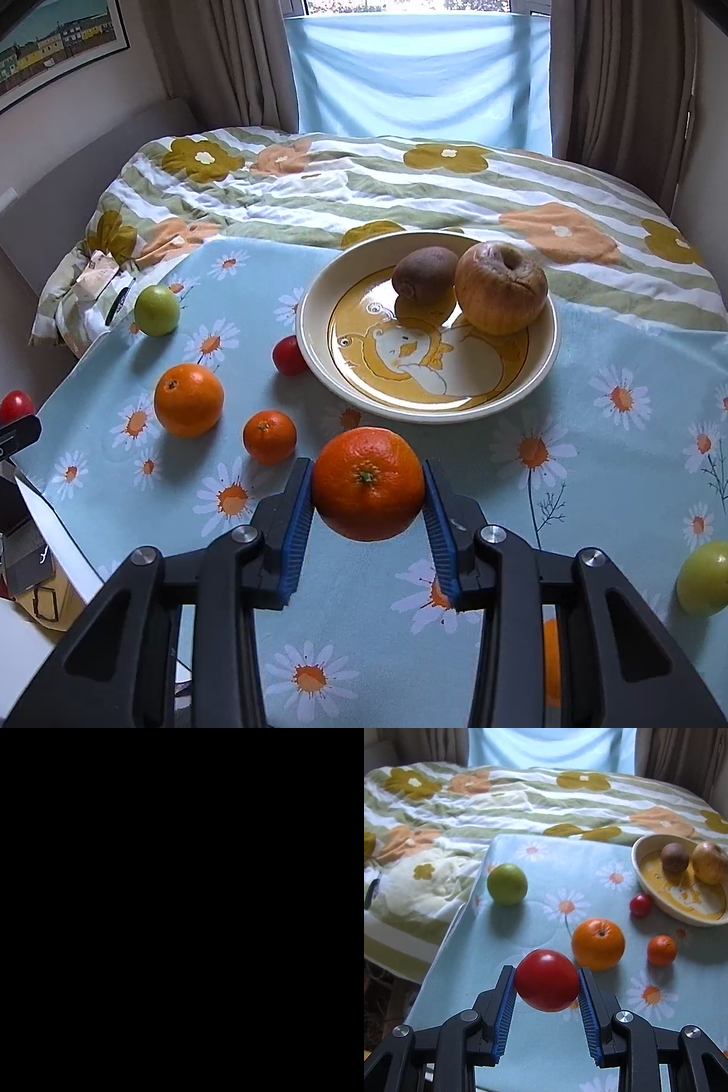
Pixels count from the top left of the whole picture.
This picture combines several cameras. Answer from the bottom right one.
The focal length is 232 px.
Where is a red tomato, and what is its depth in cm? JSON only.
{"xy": [547, 984], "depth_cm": 9.9}
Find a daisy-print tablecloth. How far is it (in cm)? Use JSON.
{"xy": [680, 1021], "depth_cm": 20.4}
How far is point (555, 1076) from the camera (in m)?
0.178
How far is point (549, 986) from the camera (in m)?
0.098
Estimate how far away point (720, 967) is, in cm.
23.9
